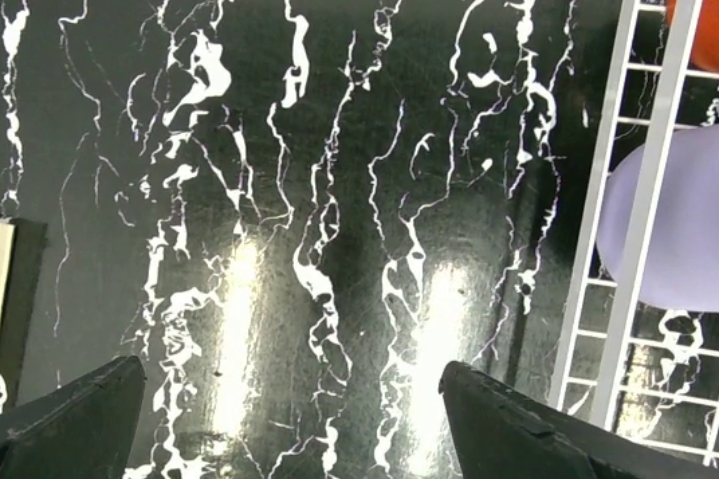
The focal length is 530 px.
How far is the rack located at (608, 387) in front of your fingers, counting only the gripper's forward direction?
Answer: around 29 mm
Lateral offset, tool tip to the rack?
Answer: right by 126 mm
